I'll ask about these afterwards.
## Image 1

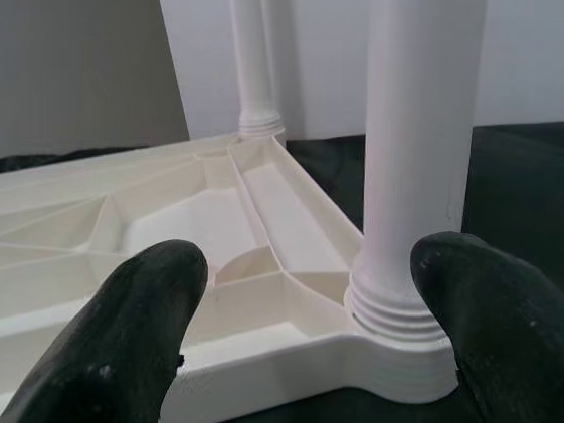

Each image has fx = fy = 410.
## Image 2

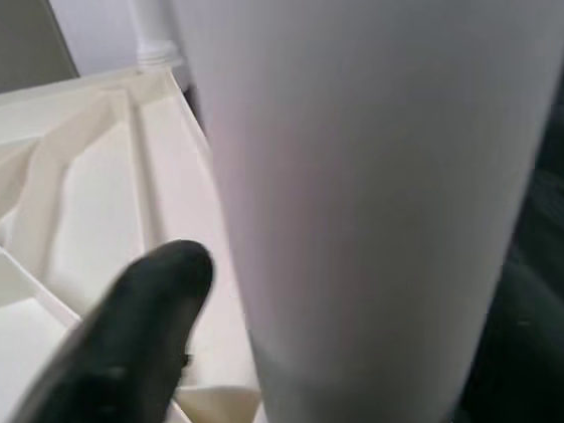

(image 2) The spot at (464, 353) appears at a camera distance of 6.1 centimetres.
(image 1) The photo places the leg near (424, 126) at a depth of 13.0 centimetres.
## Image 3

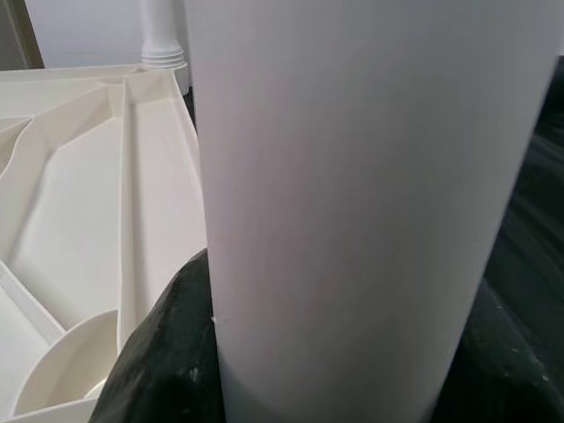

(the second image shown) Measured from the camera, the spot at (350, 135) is 4.7 centimetres away.
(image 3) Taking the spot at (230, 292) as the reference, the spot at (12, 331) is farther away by 9.7 centimetres.
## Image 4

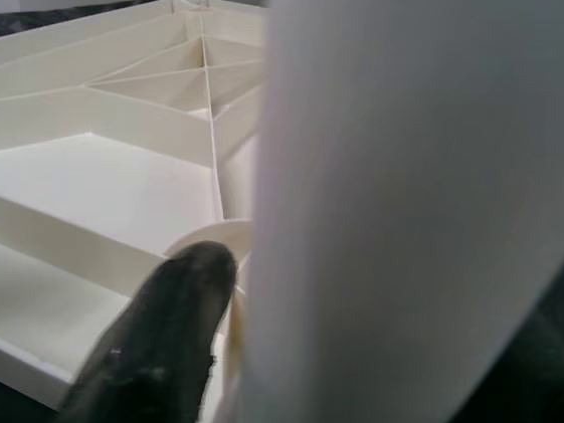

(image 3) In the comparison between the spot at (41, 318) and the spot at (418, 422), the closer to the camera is the spot at (418, 422).
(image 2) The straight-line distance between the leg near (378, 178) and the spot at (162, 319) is 4.2 centimetres.
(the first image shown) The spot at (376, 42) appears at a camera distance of 12.9 centimetres.
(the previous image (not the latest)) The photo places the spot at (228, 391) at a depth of 6.2 centimetres.
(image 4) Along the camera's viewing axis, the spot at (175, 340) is 6.2 centimetres out.
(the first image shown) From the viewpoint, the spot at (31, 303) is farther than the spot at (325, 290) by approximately 3.8 centimetres.
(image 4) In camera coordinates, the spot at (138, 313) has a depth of 6.6 centimetres.
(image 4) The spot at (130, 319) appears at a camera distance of 6.6 centimetres.
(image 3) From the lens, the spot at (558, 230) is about 23.4 centimetres away.
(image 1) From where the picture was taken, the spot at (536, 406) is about 6.1 centimetres away.
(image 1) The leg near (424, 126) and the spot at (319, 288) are 9.4 centimetres apart.
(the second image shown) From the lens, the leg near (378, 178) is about 4.9 centimetres away.
